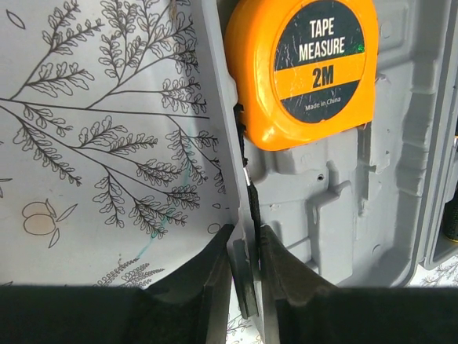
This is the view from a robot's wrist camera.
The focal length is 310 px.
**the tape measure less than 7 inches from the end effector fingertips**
Yes

